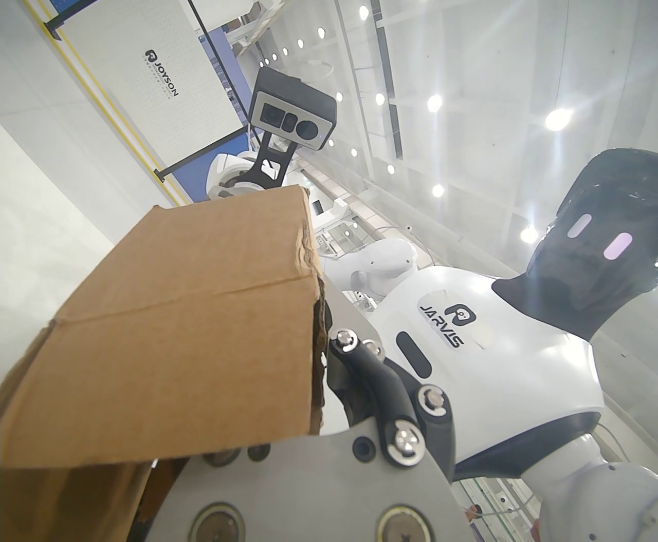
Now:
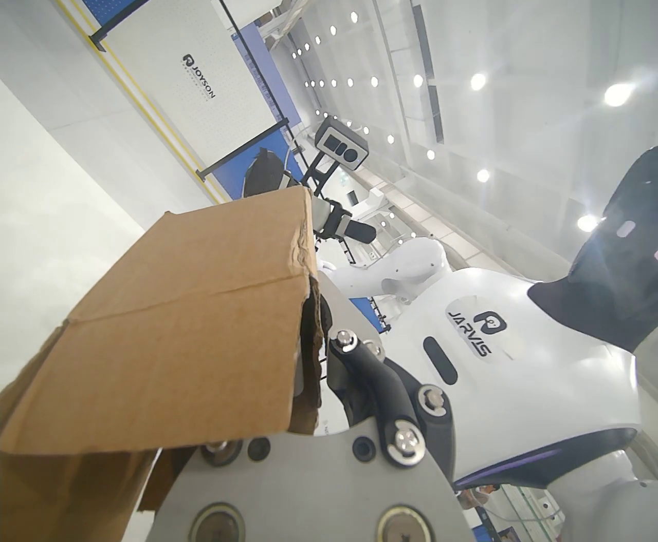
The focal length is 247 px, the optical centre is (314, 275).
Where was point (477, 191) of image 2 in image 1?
[433, 204]
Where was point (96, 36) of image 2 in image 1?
[52, 24]
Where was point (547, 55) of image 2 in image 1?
[496, 82]
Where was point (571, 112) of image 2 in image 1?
[515, 135]
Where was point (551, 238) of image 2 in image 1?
[497, 249]
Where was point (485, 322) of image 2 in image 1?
[456, 314]
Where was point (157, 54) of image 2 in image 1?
[117, 46]
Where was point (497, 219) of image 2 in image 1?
[450, 231]
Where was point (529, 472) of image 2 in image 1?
[503, 463]
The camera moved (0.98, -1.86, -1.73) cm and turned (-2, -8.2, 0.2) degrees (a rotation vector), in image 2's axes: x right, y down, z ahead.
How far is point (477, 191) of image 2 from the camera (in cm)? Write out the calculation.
In image 1: (433, 204)
Lens distortion: small
Without the rotation = (433, 204) rotated by (2, 8.2, -0.2) degrees = (482, 187)
Parallax in x = 482 - 477 = 5 px, too small to triangulate
Depth by eye ≈ 473.1 cm
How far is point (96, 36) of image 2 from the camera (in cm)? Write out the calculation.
In image 1: (52, 24)
Lens distortion: too large to triangulate
Depth by eye ≈ 179.9 cm
